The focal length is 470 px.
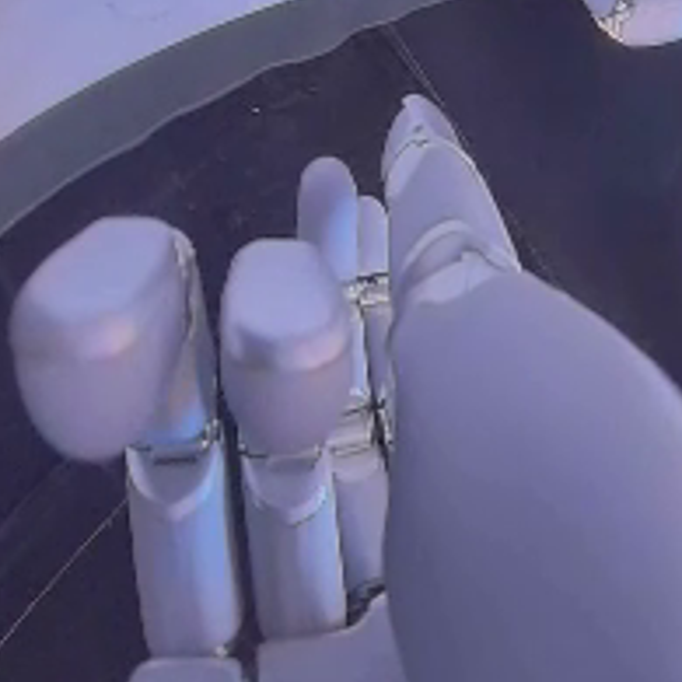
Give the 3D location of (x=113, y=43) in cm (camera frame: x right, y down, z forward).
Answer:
(-12.1, -11.2, 21.4)

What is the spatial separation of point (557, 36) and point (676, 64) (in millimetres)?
252

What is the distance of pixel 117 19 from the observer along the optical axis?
0.203 m

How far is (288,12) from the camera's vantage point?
1.023ft

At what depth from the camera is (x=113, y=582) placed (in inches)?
29.89

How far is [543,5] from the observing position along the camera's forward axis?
78.6cm

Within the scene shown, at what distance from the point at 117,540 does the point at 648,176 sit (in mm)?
1169

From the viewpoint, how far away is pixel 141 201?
77.3cm

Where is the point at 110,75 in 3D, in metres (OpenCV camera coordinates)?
(-0.135, -0.111, 0.241)

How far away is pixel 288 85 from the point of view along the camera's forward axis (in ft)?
2.940

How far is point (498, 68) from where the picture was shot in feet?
2.974

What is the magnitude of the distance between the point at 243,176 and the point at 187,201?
106 millimetres

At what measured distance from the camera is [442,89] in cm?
98.9

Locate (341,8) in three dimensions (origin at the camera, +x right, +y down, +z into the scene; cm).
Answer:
(-1.1, -21.3, 35.3)

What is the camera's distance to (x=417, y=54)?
985mm

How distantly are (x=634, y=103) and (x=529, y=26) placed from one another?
0.256 m
